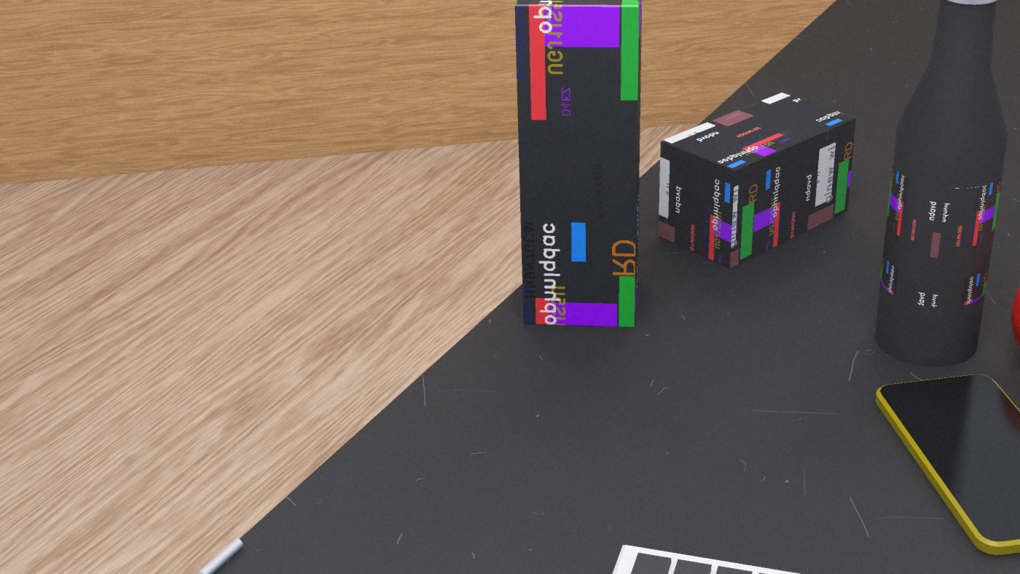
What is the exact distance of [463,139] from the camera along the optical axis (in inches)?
131.19

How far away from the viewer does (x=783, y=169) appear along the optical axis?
0.977m

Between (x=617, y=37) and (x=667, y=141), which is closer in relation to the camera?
(x=617, y=37)

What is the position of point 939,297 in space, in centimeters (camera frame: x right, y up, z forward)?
(24.4, -0.6, 84.4)

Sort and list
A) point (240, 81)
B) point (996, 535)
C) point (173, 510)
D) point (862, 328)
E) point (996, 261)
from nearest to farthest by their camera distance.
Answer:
point (996, 535), point (862, 328), point (996, 261), point (173, 510), point (240, 81)

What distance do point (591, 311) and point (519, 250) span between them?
1.971 metres

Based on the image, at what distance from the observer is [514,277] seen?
9.141 feet

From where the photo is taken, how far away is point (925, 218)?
2.705 ft

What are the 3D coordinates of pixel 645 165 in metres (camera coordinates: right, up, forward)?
(0.294, 0.262, 3.208)

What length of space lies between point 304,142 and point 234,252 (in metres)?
0.455

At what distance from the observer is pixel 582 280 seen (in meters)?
0.902

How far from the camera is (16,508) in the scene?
2205mm

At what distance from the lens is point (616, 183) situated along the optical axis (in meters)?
0.868

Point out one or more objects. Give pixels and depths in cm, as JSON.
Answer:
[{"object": "box", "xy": [579, 159], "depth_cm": 86.3}]

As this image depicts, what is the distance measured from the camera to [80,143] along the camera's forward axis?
319.6cm

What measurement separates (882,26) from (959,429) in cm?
67.4

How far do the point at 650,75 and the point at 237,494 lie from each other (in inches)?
60.67

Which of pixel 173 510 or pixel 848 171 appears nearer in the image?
pixel 848 171
